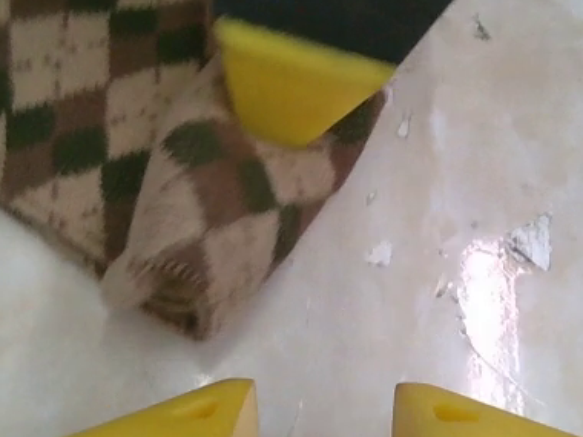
Estimate how far from the lens pixel (500, 425) is. Measure in cm. Leave out the unit.
7.5

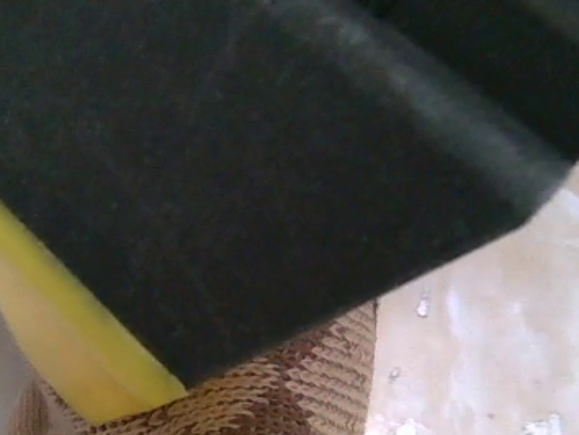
Estimate how far from the lens pixel (391, 327) is. Measure in cm. Leave out the unit.
17.1

